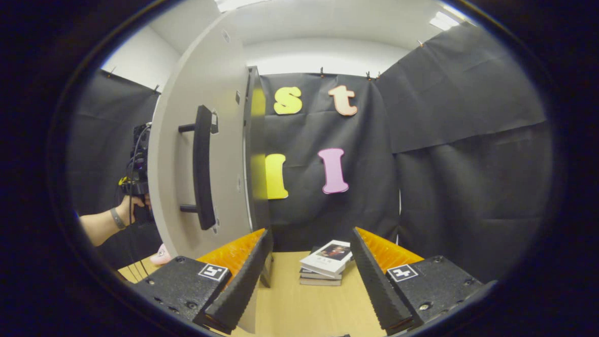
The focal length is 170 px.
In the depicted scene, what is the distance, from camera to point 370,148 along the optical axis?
0.927 m

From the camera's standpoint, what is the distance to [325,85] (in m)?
1.023

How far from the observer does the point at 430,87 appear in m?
0.514

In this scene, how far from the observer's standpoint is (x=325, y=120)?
0.978 meters

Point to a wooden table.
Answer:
[298,307]

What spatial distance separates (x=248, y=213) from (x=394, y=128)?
0.935 metres

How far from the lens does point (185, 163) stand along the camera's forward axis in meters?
0.153

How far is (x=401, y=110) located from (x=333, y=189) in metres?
0.680

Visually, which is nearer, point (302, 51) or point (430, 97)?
point (430, 97)

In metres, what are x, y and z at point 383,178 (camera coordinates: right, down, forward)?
(0.512, 0.073, 0.899)

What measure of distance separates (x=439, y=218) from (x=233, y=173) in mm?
929

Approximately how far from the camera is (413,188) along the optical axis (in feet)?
2.450

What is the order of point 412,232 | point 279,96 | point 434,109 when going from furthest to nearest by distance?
1. point 279,96
2. point 412,232
3. point 434,109

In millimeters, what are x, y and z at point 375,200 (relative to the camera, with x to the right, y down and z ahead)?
(468, 225, 913)

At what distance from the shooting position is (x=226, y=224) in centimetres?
27.2

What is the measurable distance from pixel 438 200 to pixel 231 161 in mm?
900

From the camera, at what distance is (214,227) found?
0.214 m

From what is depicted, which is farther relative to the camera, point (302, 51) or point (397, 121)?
point (302, 51)
